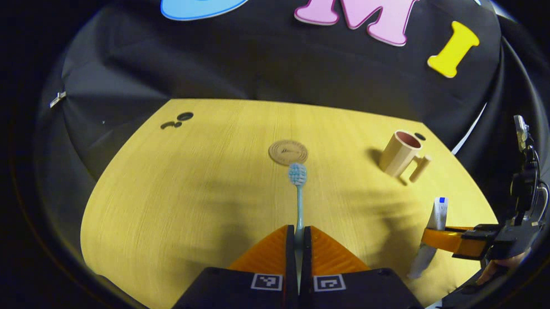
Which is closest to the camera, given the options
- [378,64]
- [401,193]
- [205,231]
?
[205,231]

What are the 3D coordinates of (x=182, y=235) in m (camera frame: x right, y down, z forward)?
(-0.155, 0.148, 0.234)

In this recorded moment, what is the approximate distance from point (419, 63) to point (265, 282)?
0.723 meters

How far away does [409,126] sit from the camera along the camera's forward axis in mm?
587

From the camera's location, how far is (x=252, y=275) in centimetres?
6.5

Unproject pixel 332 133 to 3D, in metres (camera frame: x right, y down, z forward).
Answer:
(0.166, -0.068, 0.497)

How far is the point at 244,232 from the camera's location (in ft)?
0.843

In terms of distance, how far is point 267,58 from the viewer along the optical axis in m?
0.455

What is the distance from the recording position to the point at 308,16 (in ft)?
1.055

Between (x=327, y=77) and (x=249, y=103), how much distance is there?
0.283 meters

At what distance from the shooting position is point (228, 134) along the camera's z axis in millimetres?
457

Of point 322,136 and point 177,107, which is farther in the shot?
point 177,107

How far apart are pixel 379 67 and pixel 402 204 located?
473mm

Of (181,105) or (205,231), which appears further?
(181,105)

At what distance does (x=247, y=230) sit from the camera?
26.1 centimetres

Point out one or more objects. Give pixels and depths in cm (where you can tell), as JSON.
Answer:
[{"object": "toothpaste", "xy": [441, 214], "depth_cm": 15.5}, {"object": "coaster", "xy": [288, 151], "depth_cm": 42.4}, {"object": "cup", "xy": [400, 153], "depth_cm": 32.5}, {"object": "toothbrush", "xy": [297, 191]}, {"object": "desktop", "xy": [184, 207], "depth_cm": 27.6}]

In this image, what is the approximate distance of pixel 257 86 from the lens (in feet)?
1.805

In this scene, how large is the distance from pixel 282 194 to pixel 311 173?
8.7 centimetres
